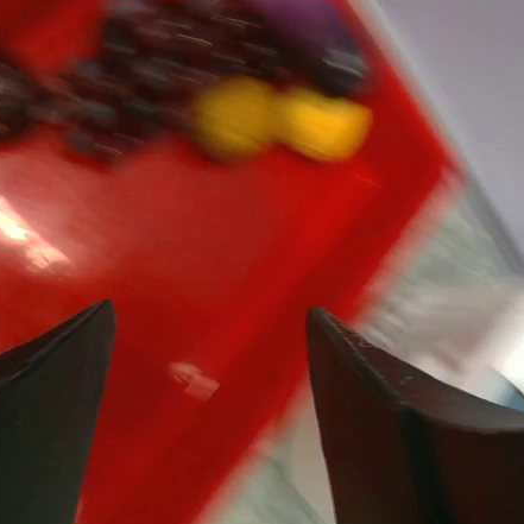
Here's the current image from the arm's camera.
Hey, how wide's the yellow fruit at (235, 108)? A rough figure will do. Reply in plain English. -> Measured across, the yellow fruit at (235, 108) comes to 5 cm.
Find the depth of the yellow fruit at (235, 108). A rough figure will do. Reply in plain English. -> From the viewpoint of this photo, the yellow fruit at (235, 108) is 31 cm away.
